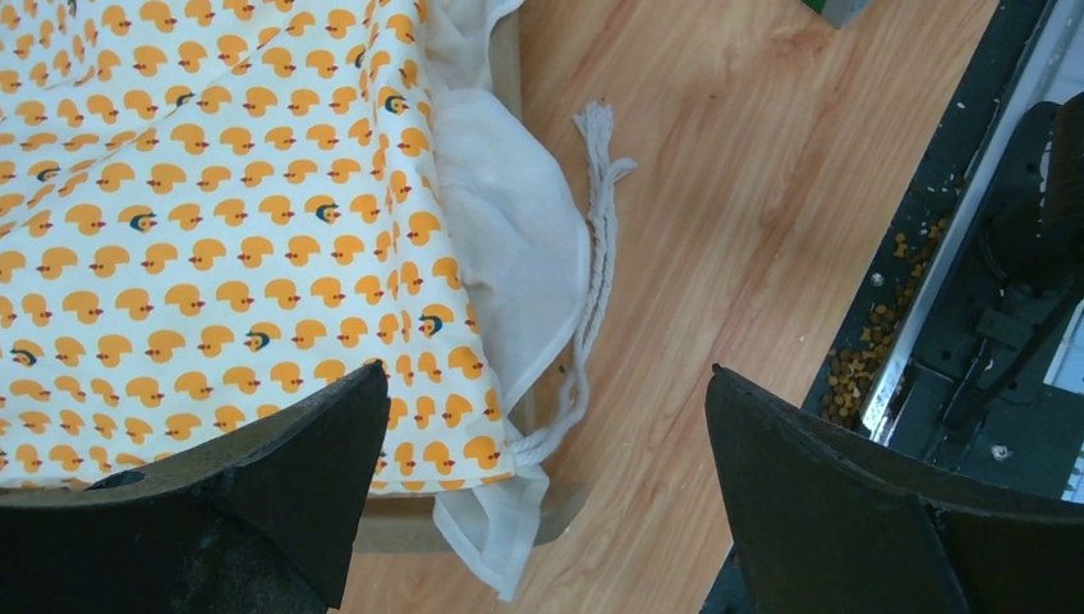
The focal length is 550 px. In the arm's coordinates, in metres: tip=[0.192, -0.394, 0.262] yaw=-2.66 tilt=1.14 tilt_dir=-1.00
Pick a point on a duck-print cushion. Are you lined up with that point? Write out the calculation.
Duck-print cushion: pixel (228, 259)
Spot straight below the gripper: (615, 420)
Gap right in the image ≈ -0.177 m
Gap up in the image ≈ 0.070 m
Image right, in the arm's axes = (cos(yaw), sin(yaw)) = (cos(-2.66), sin(-2.66)) = (-0.886, -0.463)
Image up, in the arm's axes = (-sin(yaw), cos(yaw)) = (0.463, -0.886)
Move = gap right * image right + gap up * image up = -0.177 * (-0.886, -0.463) + 0.070 * (0.463, -0.886) = (0.189, 0.020) m
New position = tip + move = (0.192, -0.394) + (0.189, 0.020) = (0.381, -0.374) m
Length of the move = sqrt(0.189^2 + 0.020^2) = 0.190 m
Lined up (within 0.02 m)? 0.190 >= 0.02, so no
